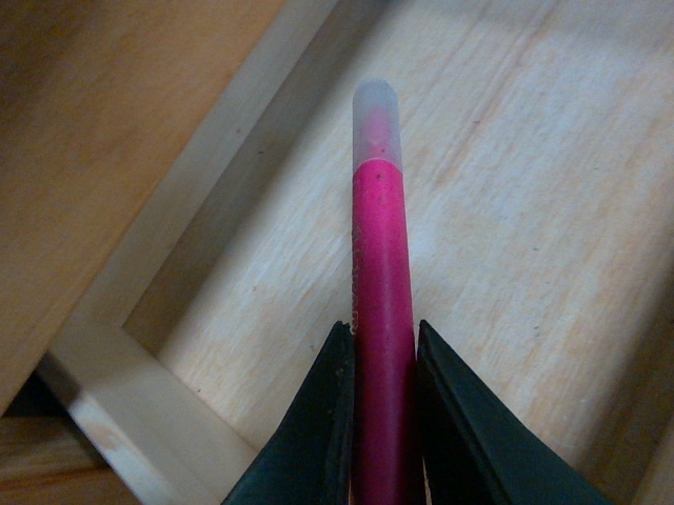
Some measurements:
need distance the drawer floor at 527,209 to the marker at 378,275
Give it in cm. 14cm.
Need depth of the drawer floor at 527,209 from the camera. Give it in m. 0.21m.
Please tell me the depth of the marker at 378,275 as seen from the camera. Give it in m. 0.10m.
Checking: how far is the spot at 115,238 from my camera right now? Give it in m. 0.12m.
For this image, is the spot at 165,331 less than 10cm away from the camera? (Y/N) N.
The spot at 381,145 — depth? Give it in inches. 5in.
